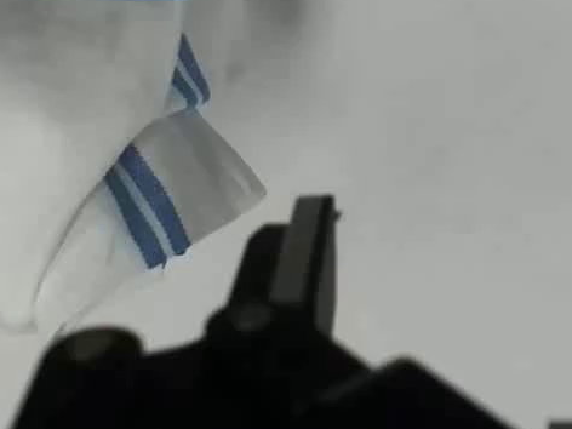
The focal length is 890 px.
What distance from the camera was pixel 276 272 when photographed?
0.444 feet

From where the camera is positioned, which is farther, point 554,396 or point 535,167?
point 554,396

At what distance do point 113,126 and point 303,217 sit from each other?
24.7cm

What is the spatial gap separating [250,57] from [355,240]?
0.16 metres

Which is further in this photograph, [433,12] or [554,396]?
[554,396]

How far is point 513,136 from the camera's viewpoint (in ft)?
1.98

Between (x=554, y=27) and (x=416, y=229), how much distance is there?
0.19m

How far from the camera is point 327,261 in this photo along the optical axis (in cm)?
14.0

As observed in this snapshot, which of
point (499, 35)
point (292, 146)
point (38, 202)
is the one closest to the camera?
point (38, 202)

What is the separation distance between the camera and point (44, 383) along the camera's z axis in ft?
0.36

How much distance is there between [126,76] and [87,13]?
37 mm

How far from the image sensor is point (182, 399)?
11.6cm

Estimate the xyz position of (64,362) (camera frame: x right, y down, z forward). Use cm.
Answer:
(-2.6, 1.7, 11.2)

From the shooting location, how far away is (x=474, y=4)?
1.828ft

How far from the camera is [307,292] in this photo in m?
0.13

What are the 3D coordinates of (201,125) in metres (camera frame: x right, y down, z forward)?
(-0.041, -0.044, 0.444)

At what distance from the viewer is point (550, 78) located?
0.57 m

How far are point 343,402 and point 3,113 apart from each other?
319mm

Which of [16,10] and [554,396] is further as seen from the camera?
[554,396]

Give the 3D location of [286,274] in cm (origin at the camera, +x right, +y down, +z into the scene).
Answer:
(0.0, 0.9, 13.3)

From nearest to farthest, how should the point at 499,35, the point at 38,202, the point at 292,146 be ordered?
the point at 38,202 → the point at 499,35 → the point at 292,146

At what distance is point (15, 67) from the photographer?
0.39 meters
